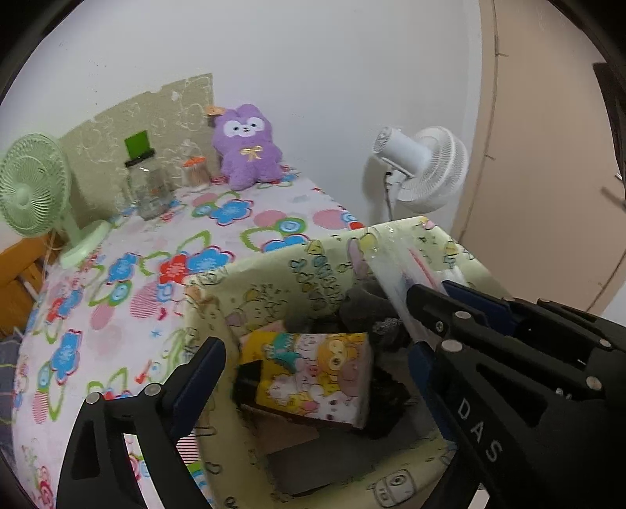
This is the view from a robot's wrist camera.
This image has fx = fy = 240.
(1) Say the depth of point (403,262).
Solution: 13cm
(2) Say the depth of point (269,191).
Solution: 45cm
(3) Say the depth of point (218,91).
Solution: 42cm
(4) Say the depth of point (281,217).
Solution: 38cm
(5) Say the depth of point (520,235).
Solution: 74cm
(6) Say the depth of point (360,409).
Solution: 10cm
